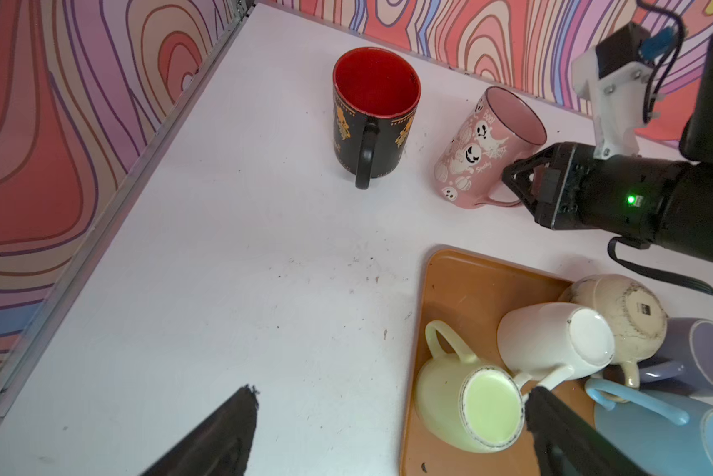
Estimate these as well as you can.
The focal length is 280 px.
Input: Viewing this image upside down (turned, not mirrored), which side of the blue mug seen at <684, 440> is the black mug seen at <376, 82> on, left or right?
Output: right
Input: After a horizontal flip of the image, would the speckled cream mug seen at <626, 303> sit on the right side of the pink mug seen at <501, 134>?
Output: no
Input: Is the right half of the image free of the white mug seen at <554, 338>?
Output: no
Input: Which sits closer to the frame's right border: the black mug seen at <376, 82> or the pink mug seen at <501, 134>?
Output: the pink mug
Input: If the camera were level and pointing due south, would the white mug seen at <554, 338> be toward the east or west?
Output: west
